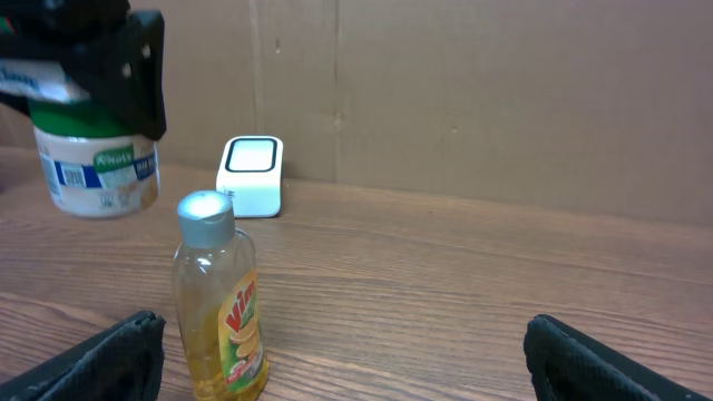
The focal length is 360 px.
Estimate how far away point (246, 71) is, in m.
0.612
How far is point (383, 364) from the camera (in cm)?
30.5
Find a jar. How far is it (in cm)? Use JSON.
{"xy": [97, 157], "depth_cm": 21.7}
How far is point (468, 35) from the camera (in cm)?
51.7
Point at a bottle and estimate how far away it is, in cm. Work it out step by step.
Pixel: (214, 261)
Edges: (175, 301), (257, 292)
Size in the image = sqrt((257 - 175)^2 + (301 - 292)^2) = 82 px
True size ≈ 5.0 cm
Distance from the camera = focal length * true size / size in the image = 360 * 5.0 / 82 = 22.0 cm
